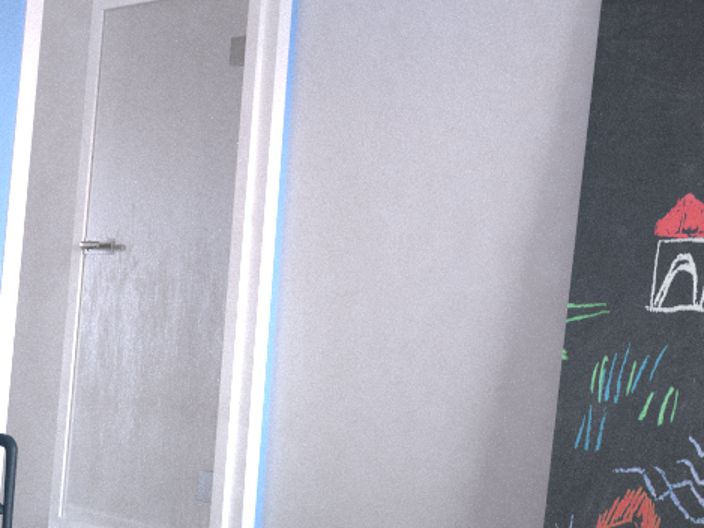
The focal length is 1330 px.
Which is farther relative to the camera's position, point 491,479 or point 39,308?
point 39,308

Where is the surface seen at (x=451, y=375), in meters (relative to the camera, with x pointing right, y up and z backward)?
(0.29, -0.33, -3.97)

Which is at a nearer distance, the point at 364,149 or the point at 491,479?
the point at 491,479

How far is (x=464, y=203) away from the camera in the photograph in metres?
3.99

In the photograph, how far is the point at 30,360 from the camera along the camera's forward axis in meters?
5.55

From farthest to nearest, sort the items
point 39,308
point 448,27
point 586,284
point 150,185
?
point 39,308 > point 150,185 > point 448,27 > point 586,284

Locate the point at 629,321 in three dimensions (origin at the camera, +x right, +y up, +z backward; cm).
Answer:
(70, -15, -339)

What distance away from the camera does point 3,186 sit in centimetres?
377

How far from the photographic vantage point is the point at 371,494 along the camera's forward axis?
415cm

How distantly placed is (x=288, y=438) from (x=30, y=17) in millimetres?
1606

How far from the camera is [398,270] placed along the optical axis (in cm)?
415

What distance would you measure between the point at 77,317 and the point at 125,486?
27.2 inches

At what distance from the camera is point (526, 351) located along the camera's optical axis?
379cm

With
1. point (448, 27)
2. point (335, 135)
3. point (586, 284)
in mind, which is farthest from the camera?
point (335, 135)

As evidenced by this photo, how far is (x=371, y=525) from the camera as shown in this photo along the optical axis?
4136 millimetres

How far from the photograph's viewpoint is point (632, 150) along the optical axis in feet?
11.4

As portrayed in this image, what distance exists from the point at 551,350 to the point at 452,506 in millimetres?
572

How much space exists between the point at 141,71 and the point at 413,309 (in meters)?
1.55

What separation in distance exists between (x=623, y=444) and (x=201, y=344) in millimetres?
1744

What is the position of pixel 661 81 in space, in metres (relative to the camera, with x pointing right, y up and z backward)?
(0.80, 0.47, -3.46)

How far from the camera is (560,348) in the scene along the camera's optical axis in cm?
370

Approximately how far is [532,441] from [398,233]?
0.81 m

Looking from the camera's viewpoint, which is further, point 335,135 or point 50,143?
point 50,143
